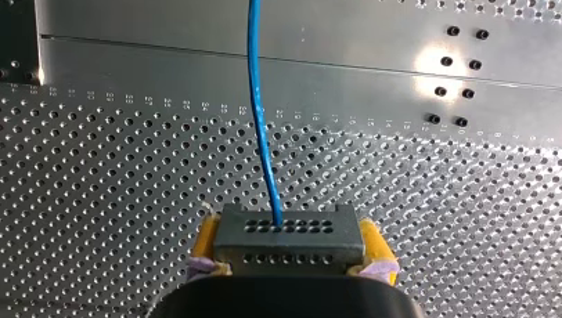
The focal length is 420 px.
How much distance separates the camera from the point at (211, 69) (m)? Digits only. Answer: 0.436
Checking: how far is the point at (123, 250) from the point at (132, 132) (m)? Digits only. Answer: 0.147
Is the gap between the camera and the point at (123, 250) smaller than 0.38 m? Answer: No.
Find the distance between the point at (132, 132) and the camera. [m] Digits only. Answer: 0.454
Under 0.6 m from the camera, the point at (292, 118)? Answer: Yes.
Checking: how far is the point at (496, 201) from my camera right now (m)? Digits only. Answer: 0.479
From this vantage point, how far off is the point at (409, 75) (m)? Digits only. Answer: 0.438
